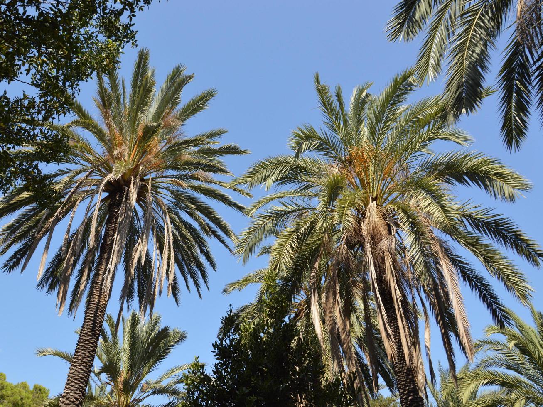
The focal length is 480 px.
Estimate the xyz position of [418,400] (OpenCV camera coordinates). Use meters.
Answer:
(2.93, 3.94, 9.66)

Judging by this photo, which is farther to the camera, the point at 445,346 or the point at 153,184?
the point at 153,184

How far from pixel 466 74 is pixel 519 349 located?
1189cm

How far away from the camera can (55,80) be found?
698 cm

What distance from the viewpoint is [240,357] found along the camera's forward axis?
7.26 m

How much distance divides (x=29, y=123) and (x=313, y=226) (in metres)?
6.98

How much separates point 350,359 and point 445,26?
22.4ft

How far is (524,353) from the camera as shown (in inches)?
622

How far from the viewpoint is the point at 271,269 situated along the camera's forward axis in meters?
9.50

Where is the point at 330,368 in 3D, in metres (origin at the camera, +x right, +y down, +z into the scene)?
(1.58, 4.41, 12.80)

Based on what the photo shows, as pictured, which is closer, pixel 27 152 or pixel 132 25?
pixel 132 25

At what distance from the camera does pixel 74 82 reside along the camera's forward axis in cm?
715

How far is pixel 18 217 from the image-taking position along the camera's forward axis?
45.2ft

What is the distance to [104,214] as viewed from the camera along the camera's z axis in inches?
572

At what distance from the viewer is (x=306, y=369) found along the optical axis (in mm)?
7293

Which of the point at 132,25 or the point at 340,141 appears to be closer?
the point at 132,25

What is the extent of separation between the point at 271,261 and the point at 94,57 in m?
5.78

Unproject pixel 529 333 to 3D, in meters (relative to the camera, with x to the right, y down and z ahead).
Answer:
(8.41, 4.23, 15.83)

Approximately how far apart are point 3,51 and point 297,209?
7.72m

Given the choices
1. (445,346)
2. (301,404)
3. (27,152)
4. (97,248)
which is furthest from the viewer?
(97,248)

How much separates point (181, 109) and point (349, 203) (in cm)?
653

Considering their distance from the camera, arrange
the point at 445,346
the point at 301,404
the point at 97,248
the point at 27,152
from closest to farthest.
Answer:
the point at 301,404
the point at 445,346
the point at 27,152
the point at 97,248

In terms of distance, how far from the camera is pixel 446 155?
11253 mm
